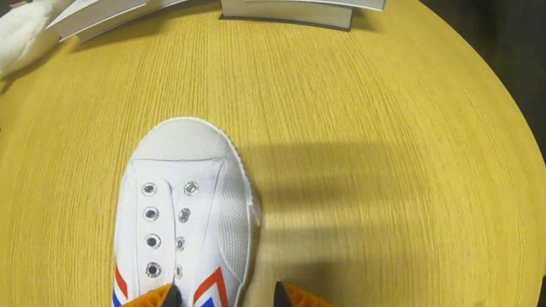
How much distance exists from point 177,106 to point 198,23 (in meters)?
0.16

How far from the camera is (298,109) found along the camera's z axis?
0.781 feet

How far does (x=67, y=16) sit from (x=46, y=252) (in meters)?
0.33

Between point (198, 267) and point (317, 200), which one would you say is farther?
point (317, 200)

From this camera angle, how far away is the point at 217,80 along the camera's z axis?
0.842 ft

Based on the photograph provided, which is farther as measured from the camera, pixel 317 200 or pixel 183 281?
pixel 317 200

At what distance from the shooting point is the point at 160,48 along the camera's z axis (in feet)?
0.93

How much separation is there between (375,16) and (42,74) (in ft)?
1.65

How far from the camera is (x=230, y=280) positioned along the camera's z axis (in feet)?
0.42

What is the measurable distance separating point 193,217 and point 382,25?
352mm

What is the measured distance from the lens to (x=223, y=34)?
29.0cm

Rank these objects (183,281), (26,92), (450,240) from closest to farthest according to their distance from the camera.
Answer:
(183,281) → (450,240) → (26,92)

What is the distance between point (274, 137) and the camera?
0.738 feet

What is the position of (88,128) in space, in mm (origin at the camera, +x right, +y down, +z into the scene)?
(-192, -37, 236)

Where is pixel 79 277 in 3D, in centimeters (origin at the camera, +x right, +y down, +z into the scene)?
(-16.3, 11.9, 16.3)

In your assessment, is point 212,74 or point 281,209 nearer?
point 281,209

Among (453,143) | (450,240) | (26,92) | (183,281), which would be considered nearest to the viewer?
(183,281)

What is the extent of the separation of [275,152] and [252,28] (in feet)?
0.63

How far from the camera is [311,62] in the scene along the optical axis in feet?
0.87

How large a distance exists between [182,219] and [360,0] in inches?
12.52

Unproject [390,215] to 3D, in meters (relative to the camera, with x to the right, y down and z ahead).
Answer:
(0.093, 0.051, 0.191)

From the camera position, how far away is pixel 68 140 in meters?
0.23

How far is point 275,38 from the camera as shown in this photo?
285 mm
